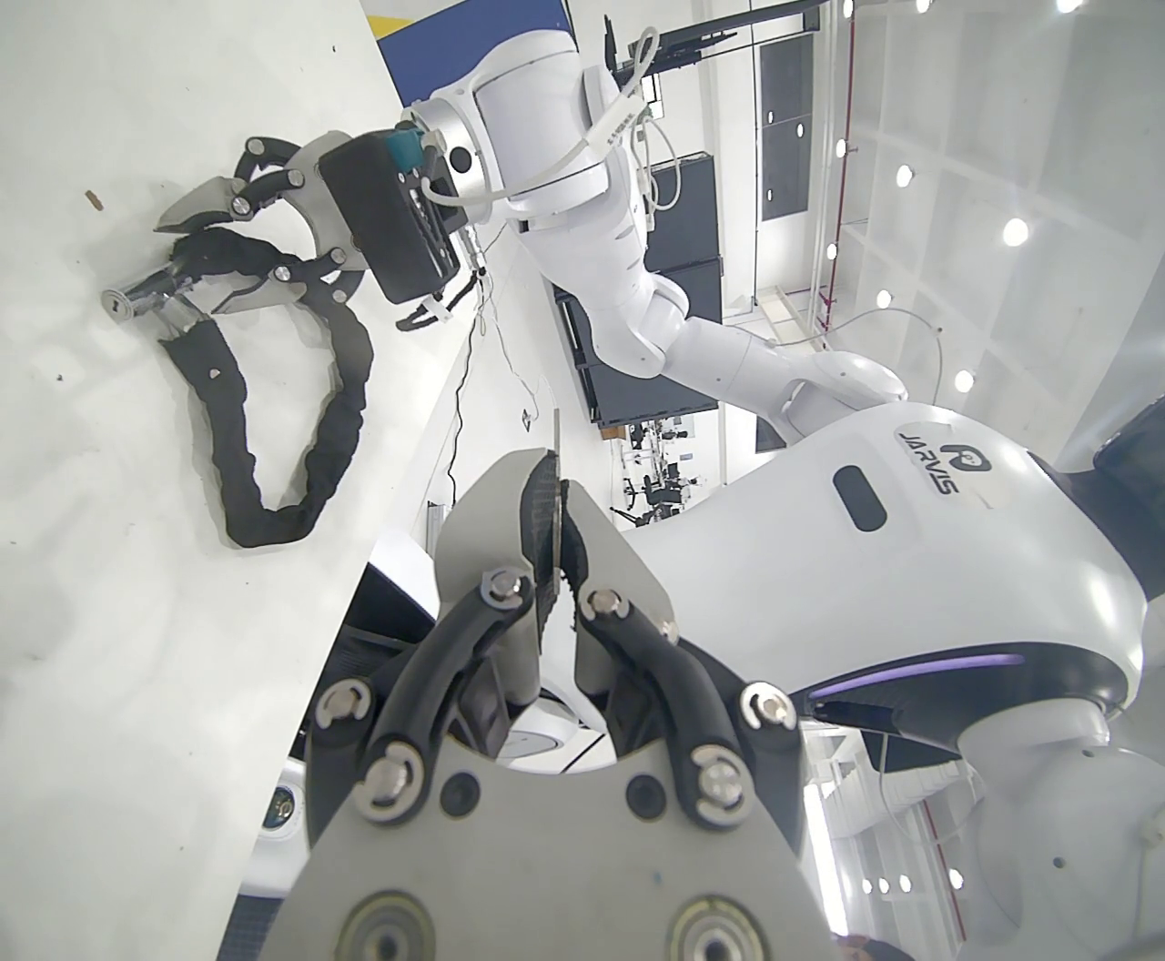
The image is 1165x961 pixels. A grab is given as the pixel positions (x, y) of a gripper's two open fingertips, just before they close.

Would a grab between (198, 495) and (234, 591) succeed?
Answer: No

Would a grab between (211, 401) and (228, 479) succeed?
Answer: No

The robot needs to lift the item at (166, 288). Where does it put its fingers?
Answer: [[170, 419], [255, 429]]

